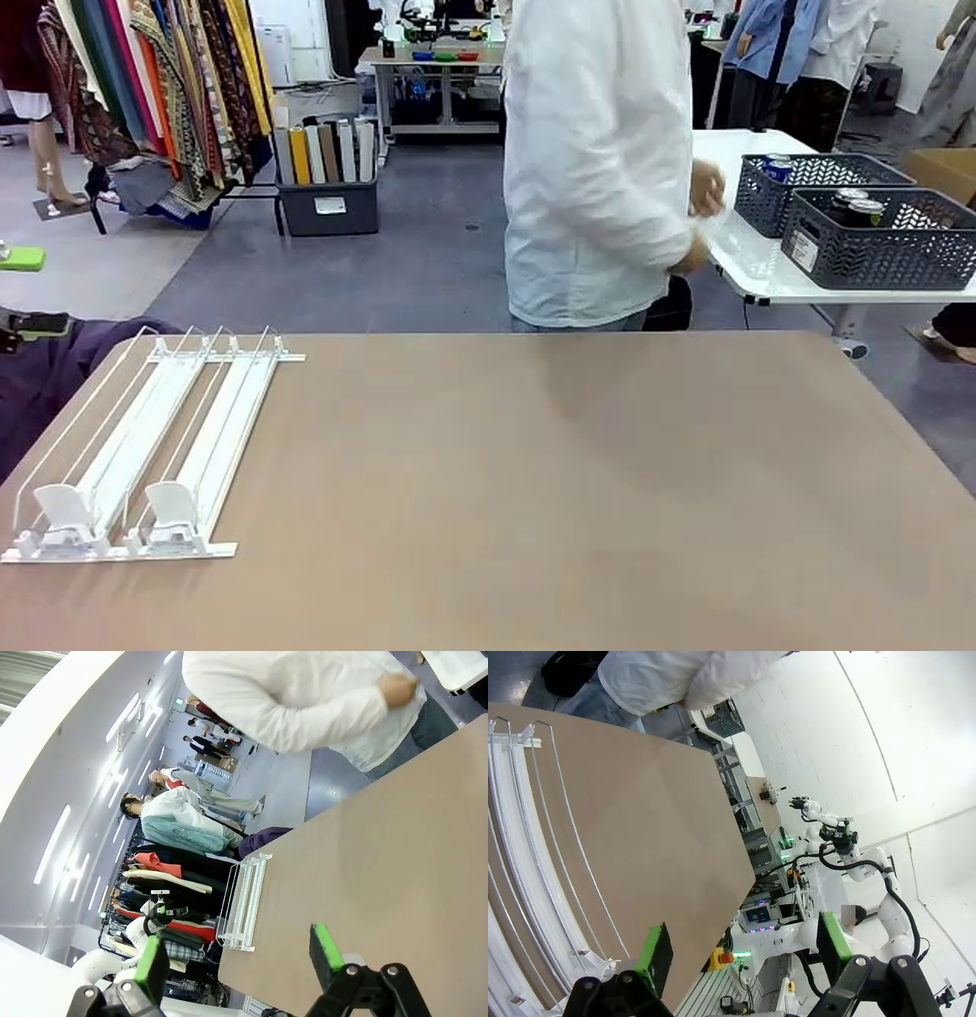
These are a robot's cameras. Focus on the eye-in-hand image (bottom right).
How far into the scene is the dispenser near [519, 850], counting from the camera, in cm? 27.6
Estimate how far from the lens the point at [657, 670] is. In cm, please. 66.7
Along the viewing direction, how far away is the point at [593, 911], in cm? 37.3
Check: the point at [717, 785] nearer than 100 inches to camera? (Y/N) Y
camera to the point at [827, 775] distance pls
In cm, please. 381.7
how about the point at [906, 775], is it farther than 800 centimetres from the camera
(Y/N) N
